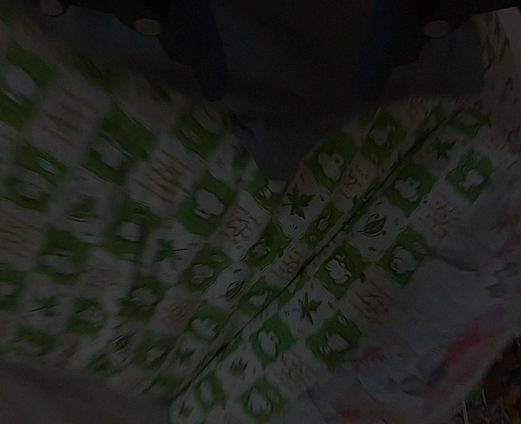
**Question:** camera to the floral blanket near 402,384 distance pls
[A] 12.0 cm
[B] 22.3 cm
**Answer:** B

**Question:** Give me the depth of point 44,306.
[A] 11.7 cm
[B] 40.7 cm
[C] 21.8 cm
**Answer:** C

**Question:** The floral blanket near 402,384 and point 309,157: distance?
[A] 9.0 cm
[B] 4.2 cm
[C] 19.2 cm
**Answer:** C

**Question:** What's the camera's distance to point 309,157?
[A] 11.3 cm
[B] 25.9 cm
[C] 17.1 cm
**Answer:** B

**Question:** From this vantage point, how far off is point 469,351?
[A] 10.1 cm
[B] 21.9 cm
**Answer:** B

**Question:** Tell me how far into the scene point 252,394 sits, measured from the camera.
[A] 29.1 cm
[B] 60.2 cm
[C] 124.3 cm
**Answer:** A

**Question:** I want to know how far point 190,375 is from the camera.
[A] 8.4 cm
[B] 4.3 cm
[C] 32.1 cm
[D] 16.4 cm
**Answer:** C

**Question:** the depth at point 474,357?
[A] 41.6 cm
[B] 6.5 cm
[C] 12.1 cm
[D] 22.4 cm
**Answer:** D

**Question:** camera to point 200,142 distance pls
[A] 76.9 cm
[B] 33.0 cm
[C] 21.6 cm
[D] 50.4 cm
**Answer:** C

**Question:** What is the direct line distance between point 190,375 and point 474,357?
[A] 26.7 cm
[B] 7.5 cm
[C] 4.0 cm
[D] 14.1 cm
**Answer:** A

